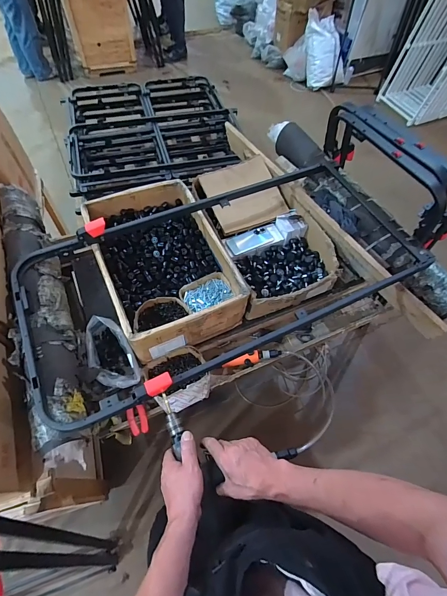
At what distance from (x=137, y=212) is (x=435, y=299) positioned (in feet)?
3.310

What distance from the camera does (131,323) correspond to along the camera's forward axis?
889mm

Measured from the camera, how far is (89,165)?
2.052 metres

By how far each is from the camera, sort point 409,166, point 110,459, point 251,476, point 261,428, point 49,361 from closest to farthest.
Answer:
point 251,476, point 49,361, point 409,166, point 110,459, point 261,428

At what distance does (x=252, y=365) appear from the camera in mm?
948

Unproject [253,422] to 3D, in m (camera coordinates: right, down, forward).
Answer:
(0.154, 0.633, 1.569)

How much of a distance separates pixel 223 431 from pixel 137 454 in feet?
1.396

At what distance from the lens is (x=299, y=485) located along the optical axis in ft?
1.660

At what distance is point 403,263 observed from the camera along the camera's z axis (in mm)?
957

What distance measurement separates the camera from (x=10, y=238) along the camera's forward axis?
0.905 meters

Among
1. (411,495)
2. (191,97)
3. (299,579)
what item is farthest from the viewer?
(191,97)

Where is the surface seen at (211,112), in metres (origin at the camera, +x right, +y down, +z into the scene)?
(-0.093, -1.421, 2.364)

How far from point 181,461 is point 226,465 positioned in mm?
85

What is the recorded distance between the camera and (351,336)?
1836mm

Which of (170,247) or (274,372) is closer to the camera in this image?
(170,247)

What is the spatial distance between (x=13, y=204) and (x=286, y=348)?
980 millimetres

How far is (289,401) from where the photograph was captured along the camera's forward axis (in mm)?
1534

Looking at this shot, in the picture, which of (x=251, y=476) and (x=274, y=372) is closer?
(x=251, y=476)

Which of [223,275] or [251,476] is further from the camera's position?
[223,275]

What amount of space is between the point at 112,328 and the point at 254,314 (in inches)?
17.43

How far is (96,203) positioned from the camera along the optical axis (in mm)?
992

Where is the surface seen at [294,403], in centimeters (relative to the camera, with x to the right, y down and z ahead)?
(35.3, 52.1, 152.0)

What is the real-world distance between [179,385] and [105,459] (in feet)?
2.552
